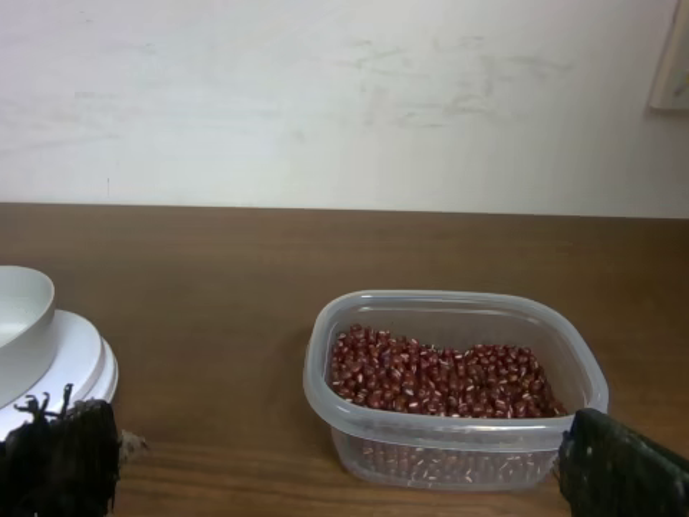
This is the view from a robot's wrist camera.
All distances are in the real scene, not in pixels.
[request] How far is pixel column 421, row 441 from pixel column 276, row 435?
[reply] The actual distance between pixel column 421, row 441 and pixel column 276, row 435 is close to 11.9 cm.
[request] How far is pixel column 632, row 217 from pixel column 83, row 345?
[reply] The actual distance between pixel column 632, row 217 and pixel column 83, row 345 is close to 64.3 cm.
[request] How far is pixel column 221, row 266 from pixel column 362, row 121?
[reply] The actual distance between pixel column 221, row 266 and pixel column 362, row 121 is close to 24.6 cm.
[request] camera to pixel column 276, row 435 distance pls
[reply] Pixel column 276, row 435 sits 30.5 cm from the camera.
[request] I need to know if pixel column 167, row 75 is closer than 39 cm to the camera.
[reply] nope
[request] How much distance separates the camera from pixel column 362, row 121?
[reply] The distance between the lens and pixel column 362, row 121 is 57.3 cm.
